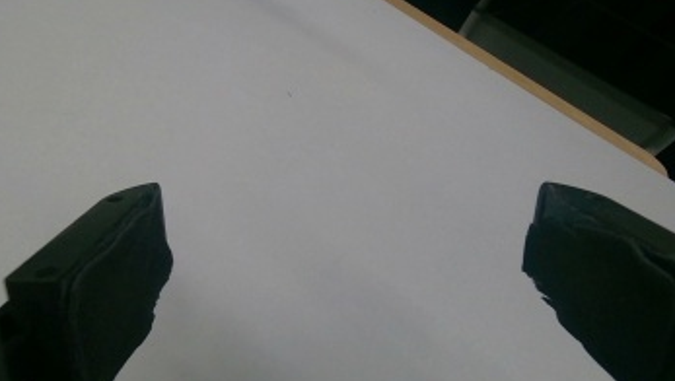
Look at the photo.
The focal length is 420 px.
As far as I can tell, the spot at [214, 232] is 17.2 centimetres from the camera.
The distance between the lens and the spot at [483, 183] is 27.5 centimetres.
The range from the camera to the spot at [524, 216] is 26.9 centimetres.
The z-distance from the camera to the spot at [35, 166] is 15.7 centimetres.
From the viewpoint of this photo, the spot at [456, 131] is 30.7 centimetres away.
Seen from the camera, of the spot at [67, 34] and the spot at [664, 183] the further one is the spot at [664, 183].
A string stretched from the spot at [214, 232] to the spot at [67, 34] would measure 14.5 centimetres.
